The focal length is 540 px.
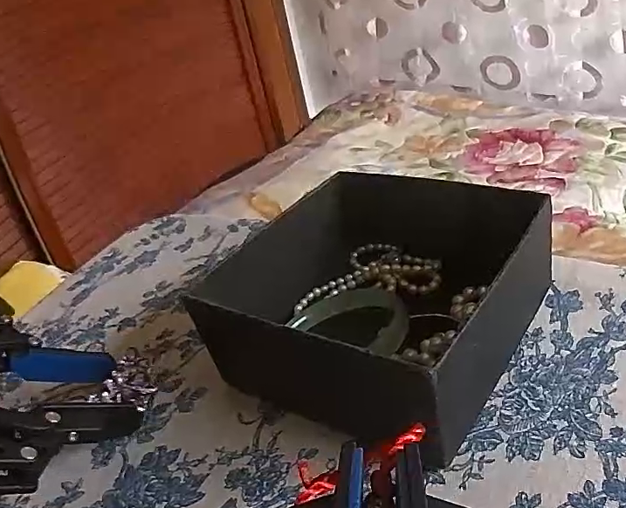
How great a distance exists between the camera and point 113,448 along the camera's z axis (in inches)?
9.64

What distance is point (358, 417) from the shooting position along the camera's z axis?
201 mm

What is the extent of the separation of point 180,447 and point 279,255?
0.360 feet

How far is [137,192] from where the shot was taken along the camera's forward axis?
110.7cm

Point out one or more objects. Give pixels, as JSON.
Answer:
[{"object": "cord", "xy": [403, 442]}]

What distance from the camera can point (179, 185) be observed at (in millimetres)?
1210

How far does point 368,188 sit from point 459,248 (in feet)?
0.200

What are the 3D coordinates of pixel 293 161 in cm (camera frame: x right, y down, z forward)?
(-4.3, -19.7, 114.2)

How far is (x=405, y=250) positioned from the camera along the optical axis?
0.308 metres

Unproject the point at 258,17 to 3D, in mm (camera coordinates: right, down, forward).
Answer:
(-157, -634, 1342)

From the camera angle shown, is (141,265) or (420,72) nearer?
(141,265)

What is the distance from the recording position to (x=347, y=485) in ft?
0.323

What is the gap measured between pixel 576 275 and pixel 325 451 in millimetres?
165

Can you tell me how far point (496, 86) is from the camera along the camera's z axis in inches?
77.26

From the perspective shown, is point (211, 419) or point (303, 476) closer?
point (303, 476)

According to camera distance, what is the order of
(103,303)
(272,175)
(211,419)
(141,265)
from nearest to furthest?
(211,419) < (103,303) < (141,265) < (272,175)

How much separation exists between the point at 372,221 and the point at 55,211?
81.8cm

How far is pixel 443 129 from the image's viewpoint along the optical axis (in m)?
1.272
